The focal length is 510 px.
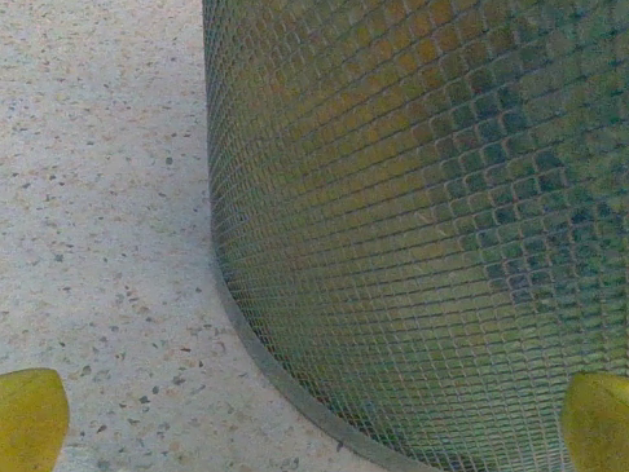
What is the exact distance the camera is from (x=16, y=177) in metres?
0.21

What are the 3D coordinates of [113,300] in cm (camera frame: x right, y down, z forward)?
(-7.4, 2.4, 18.5)

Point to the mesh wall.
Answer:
(448, 190)

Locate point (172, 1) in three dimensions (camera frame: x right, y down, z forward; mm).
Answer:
(-98, -162, 338)

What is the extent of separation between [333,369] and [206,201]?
108 mm

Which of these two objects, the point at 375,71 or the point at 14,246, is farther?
the point at 14,246

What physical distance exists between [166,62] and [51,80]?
0.06 meters

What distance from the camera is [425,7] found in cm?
7.2

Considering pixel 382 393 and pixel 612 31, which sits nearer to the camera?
pixel 612 31

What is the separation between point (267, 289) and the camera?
5.98 inches

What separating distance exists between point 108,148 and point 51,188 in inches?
1.35

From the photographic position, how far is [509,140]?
0.256 ft

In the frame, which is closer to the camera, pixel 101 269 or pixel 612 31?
pixel 612 31

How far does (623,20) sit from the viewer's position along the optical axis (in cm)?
6.2

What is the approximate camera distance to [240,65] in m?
0.12

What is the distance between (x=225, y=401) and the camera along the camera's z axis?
0.554ft

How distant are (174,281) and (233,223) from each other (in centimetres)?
5.4

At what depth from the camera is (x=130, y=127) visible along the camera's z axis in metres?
0.25
